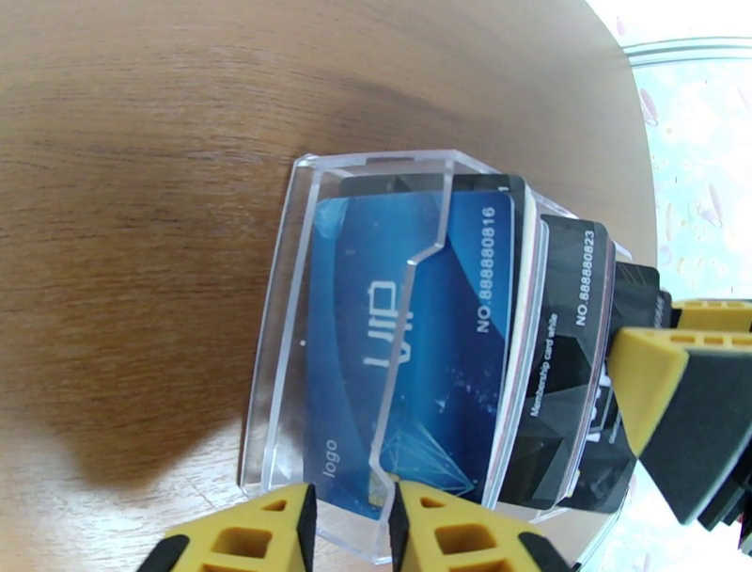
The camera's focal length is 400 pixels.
what sideways move puts the gripper in line with the blue card seen at [415, 348]?
right: 10 mm
The blue card seen at [415, 348]: how far in front of the fingers, along the direction the hand points?
approximately 13 mm
Give the vertical distance between the gripper's pointing direction and the blue card seen at [415, 348] in the hand-mounted camera view.
up: 35 mm
